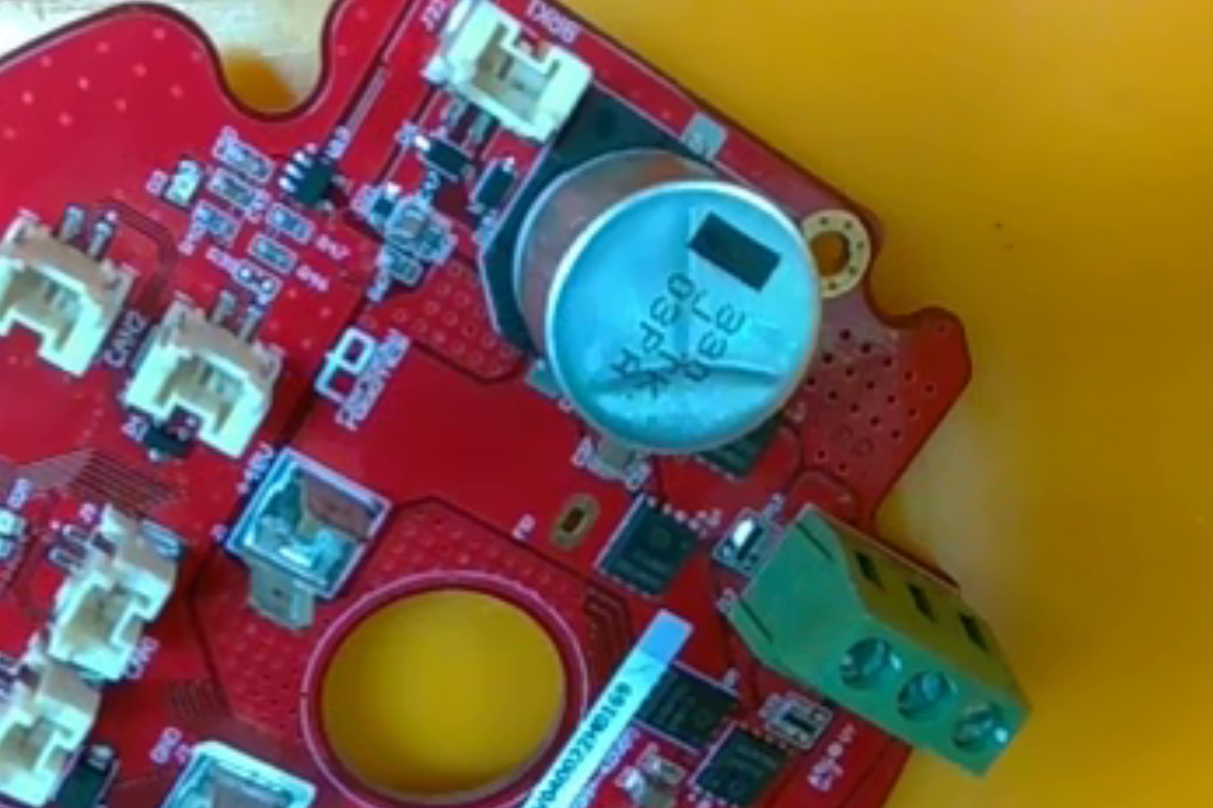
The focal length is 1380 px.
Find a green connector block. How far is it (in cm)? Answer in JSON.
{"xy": [861, 627], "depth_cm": 8.9}
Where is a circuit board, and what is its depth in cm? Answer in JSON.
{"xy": [214, 400], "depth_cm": 8.5}
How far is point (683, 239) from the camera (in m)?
0.07
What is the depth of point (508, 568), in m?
0.10
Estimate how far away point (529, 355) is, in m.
0.09
